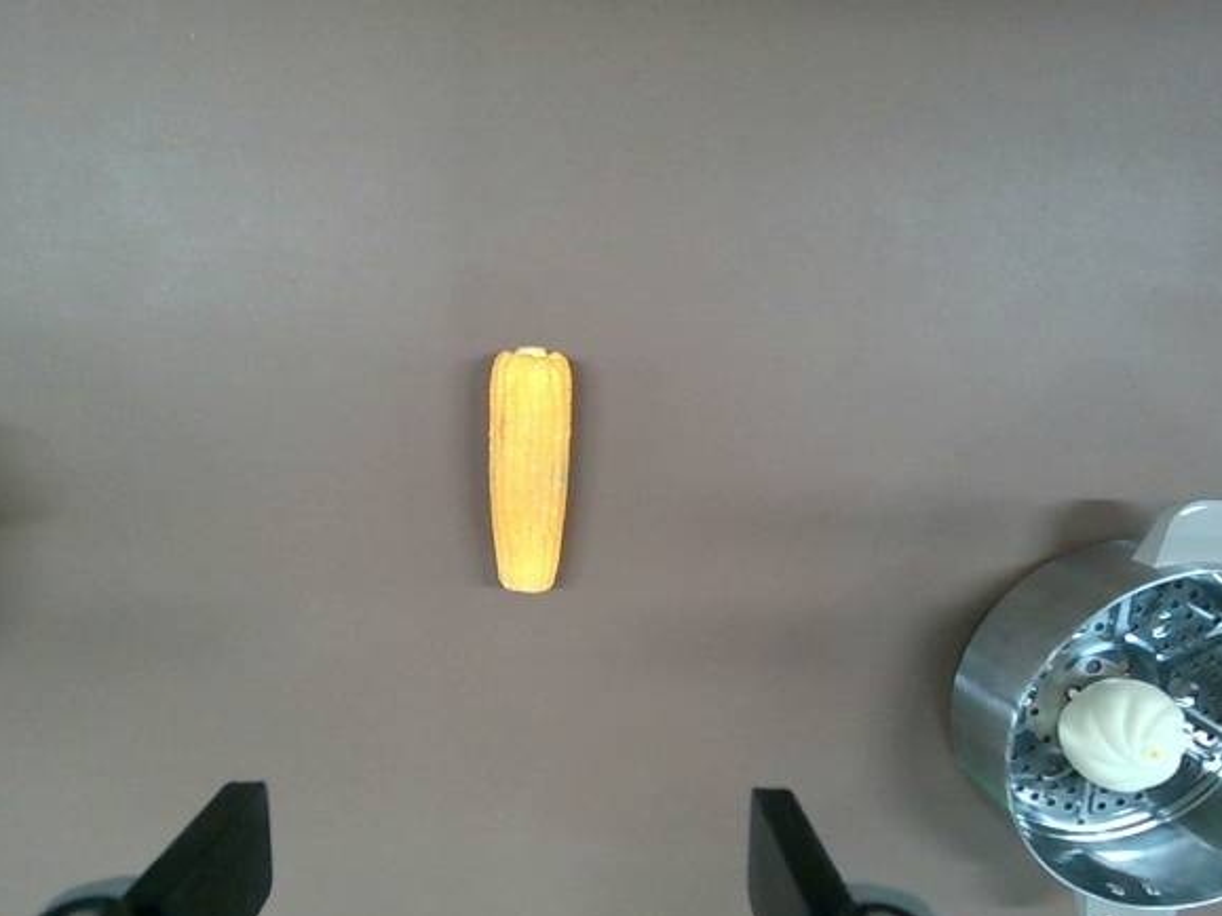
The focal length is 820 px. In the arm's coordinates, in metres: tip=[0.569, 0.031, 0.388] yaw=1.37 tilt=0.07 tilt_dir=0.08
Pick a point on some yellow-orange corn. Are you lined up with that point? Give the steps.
Yellow-orange corn: at (530, 471)
Spot straight below the gripper: (536, 501)
Gap right in the picture: about -0.003 m
Gap up in the picture: about 0.020 m
Picture right, in the arm's axes = (cos(yaw), sin(yaw)) = (cos(1.37), sin(1.37)) = (0.199, 0.980)
Picture up, in the arm's axes = (-sin(yaw), cos(yaw)) = (-0.980, 0.199)
Move = gap right * picture right + gap up * picture up = -0.003 * (0.199, 0.980) + 0.020 * (-0.980, 0.199) = (-0.020, 0.001) m
New position = tip + move = (0.569, 0.031) + (-0.020, 0.001) = (0.549, 0.032) m
Distance to move = sqrt((-0.020)^2 + 0.001^2) = 0.02002 m
Lined up (within 0.02 m)? 0.02002 >= 0.02, so no
